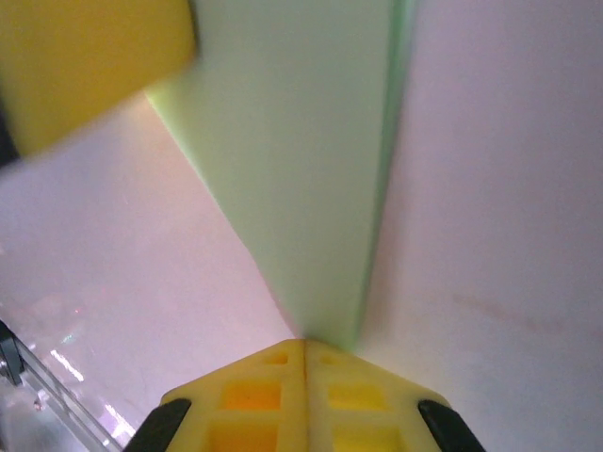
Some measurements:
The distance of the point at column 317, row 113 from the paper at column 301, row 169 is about 0.01m.
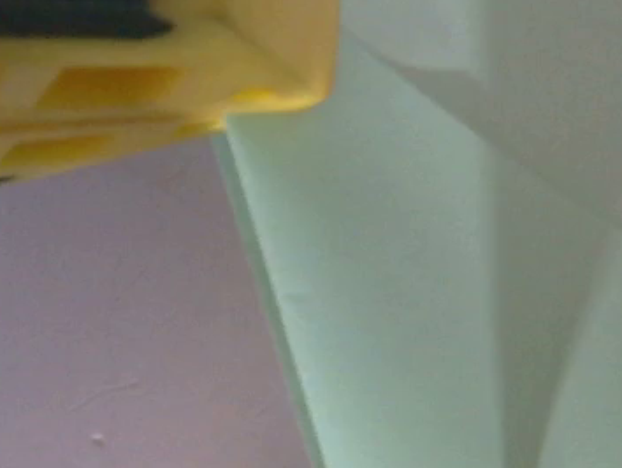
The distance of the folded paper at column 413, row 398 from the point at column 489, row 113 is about 0.05m.
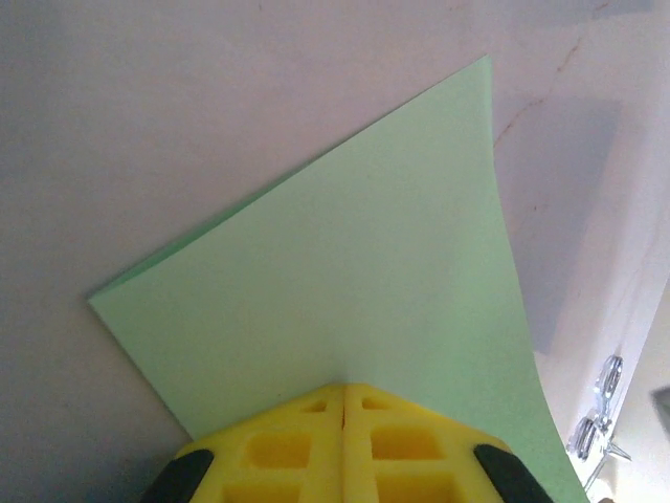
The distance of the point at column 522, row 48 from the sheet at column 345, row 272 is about 0.08m.
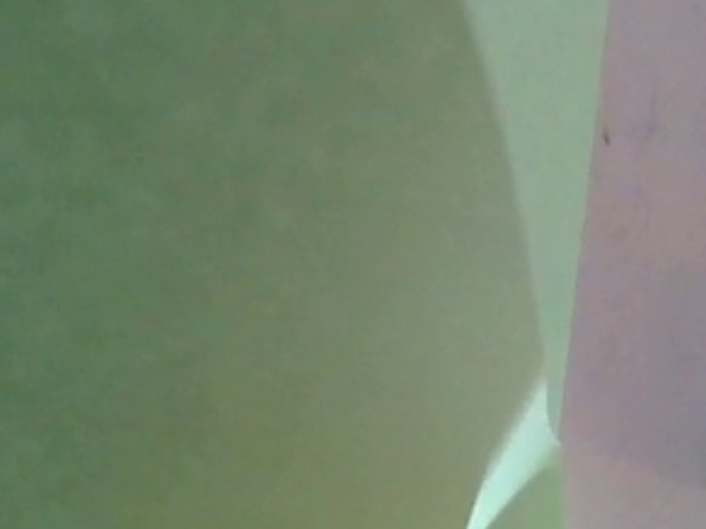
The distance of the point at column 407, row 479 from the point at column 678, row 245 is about 0.05m.
